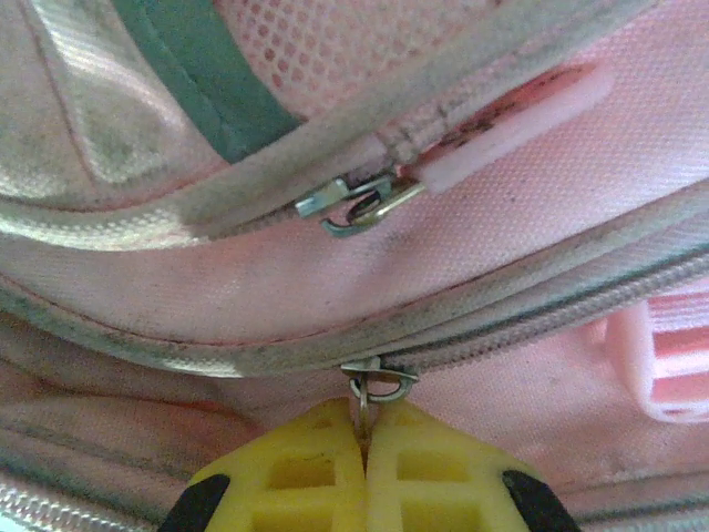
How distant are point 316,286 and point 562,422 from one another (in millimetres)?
79

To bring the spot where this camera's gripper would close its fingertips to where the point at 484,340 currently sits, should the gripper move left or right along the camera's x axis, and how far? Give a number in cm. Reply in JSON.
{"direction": "right", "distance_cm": 2.7}

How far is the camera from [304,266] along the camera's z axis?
9.4cm

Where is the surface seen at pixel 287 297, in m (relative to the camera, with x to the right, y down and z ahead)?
(-0.016, 0.007, 0.097)

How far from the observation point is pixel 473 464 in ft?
0.215

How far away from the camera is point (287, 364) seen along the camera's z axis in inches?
3.86

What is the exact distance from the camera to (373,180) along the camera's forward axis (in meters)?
0.079

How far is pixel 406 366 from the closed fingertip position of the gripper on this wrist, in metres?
0.016

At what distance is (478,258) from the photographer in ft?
0.300

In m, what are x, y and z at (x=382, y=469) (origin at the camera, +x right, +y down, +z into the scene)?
(0.004, 0.031, 0.065)

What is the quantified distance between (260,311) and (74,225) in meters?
0.041

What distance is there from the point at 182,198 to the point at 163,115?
15 millimetres

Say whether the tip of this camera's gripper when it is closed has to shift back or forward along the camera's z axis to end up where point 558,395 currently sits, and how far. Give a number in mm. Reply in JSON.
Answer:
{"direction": "forward", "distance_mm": 23}

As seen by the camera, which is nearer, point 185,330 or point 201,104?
point 201,104

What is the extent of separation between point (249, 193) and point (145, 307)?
4.2 cm

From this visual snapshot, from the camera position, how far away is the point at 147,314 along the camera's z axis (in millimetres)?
100

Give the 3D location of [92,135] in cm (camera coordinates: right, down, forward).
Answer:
(-4.9, -2.4, 7.9)

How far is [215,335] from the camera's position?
10.1cm

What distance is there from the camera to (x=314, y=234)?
0.091 m

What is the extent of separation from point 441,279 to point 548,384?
1.97 inches

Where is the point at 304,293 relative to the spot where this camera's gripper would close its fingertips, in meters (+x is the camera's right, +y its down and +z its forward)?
(-0.014, -0.028, 0.002)

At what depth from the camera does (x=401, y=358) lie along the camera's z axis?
10.0cm

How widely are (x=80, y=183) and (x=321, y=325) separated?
0.184 feet

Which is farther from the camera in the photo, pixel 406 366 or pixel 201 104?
pixel 406 366
